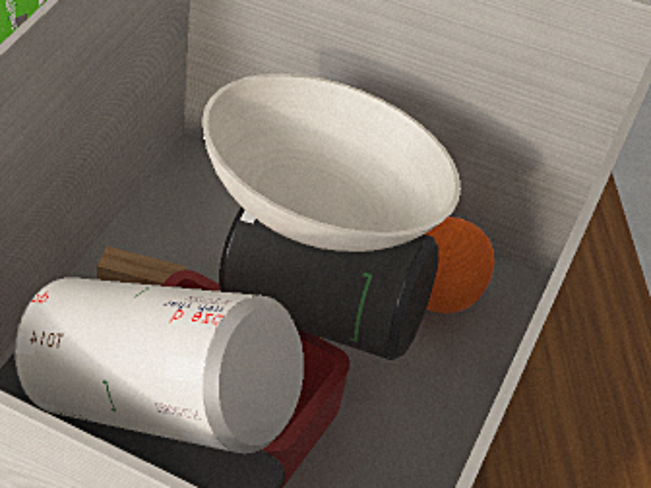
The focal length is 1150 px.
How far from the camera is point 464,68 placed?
0.737 meters

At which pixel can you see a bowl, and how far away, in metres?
[328,161], 0.685 metres

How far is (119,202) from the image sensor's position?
2.630 feet

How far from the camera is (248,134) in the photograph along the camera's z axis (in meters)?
0.664

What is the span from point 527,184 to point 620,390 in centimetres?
14.4

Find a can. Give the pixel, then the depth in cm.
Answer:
[334,285], 63.9 cm

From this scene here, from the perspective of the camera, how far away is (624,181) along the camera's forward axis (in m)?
2.248

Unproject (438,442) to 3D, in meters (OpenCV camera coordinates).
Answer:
(0.068, 0.121, 0.711)

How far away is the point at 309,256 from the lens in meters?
0.644

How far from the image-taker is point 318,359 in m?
0.697

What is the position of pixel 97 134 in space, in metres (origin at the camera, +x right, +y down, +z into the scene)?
(-0.145, -0.070, 0.724)

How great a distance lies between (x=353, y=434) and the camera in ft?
2.315

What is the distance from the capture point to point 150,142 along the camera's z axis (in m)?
0.815
